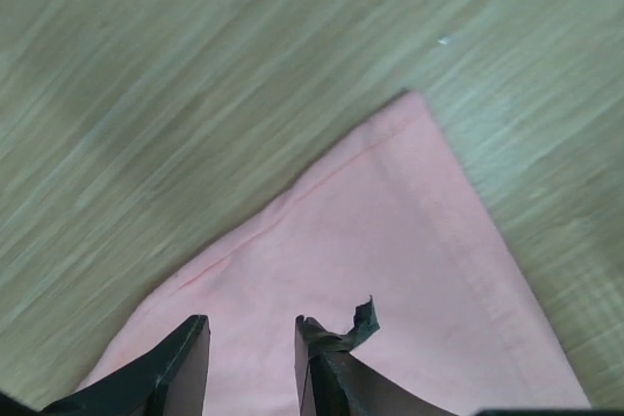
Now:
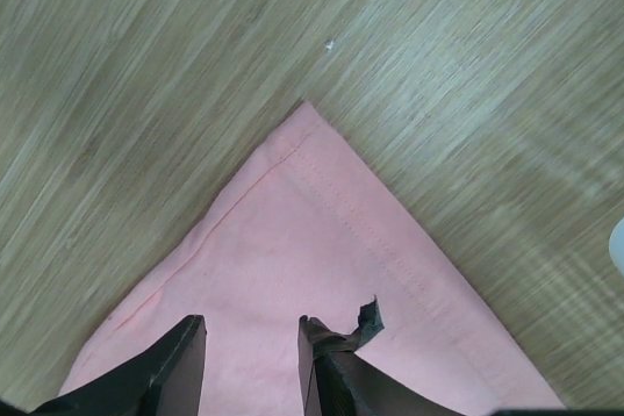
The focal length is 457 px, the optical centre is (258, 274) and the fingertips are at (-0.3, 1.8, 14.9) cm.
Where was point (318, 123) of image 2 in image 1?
[420, 113]
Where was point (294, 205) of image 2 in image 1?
[380, 188]
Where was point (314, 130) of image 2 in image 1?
[414, 119]
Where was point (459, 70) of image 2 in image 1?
[562, 81]
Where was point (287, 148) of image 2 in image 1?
[386, 131]
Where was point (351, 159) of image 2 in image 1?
[443, 152]
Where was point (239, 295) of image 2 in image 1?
[308, 272]
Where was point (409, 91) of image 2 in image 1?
[511, 95]
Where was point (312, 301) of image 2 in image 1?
[377, 288]
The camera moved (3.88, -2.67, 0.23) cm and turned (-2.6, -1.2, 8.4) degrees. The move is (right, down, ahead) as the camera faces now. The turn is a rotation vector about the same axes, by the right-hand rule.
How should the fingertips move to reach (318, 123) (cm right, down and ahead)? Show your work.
In image 1: (420, 113)
Lens distortion: small
Without the rotation = (420, 113) rotated by (2.6, 1.2, -8.4) degrees = (406, 65)
Disparity in x = 406 - 318 = 88 px
Pixels from centre = 406 - 258 = 148 px
Depth = (focal length * move right - pixels from centre * move ahead) / disparity = (457 * 3.88 - 148 * 0.23) / 88 = (1773.16 - 34.04) / 88 = 1739.12 / 88 = 19.8 cm
Right of the camera = (x - centre x) * depth / focal length = (318 - 258) * 19.8 / 457 = 2.6 cm
Down from the camera = (y - centre y) * depth / focal length = (123 - 274) * 19.8 / 457 = -6.5 cm
From the fingertips = (right, down, depth) - fingertips = (2.6, -6.5, 19.8) - (-0.3, 1.8, 14.9) = (2.9, -8.3, 4.9) cm
If I closed now, would that point be between the fingertips? no
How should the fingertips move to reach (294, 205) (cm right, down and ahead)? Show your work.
In image 1: (380, 188)
Lens distortion: small
Without the rotation = (380, 188) rotated by (2.6, 1.2, -8.4) degrees = (376, 148)
Disparity in x = 376 - 294 = 82 px
Pixels from centre = 376 - 258 = 118 px
Depth = (focal length * move right - pixels from centre * move ahead) / disparity = (457 * 3.88 - 118 * 0.23) / 82 = (1773.16 - 27.14) / 82 = 1746.02 / 82 = 21.3 cm
Right of the camera = (x - centre x) * depth / focal length = (294 - 258) * 21.3 / 457 = 1.7 cm
Down from the camera = (y - centre y) * depth / focal length = (205 - 274) * 21.3 / 457 = -3.2 cm
From the fingertips = (right, down, depth) - fingertips = (1.7, -3.2, 21.3) - (-0.3, 1.8, 14.9) = (2.0, -5.0, 6.4) cm
If I closed now, would that point be between the fingertips? no
